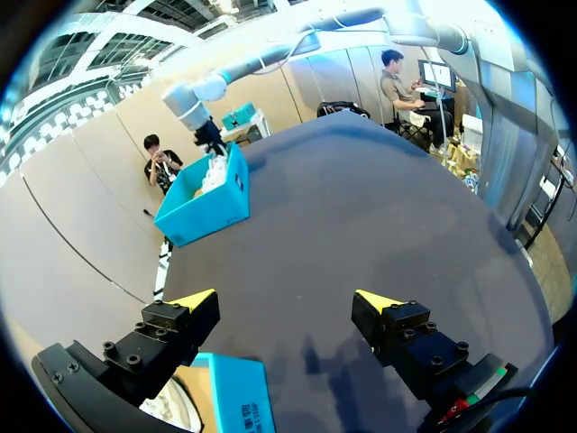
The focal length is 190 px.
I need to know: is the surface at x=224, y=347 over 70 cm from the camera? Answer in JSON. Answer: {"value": false}
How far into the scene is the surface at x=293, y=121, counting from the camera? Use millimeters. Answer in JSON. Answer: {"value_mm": 2219}
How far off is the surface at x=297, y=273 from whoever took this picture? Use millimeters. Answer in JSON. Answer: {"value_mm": 394}
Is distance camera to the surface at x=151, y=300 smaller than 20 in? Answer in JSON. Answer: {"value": false}
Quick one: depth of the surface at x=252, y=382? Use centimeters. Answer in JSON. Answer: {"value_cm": 21.9}
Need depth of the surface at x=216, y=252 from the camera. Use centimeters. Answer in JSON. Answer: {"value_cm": 52.5}
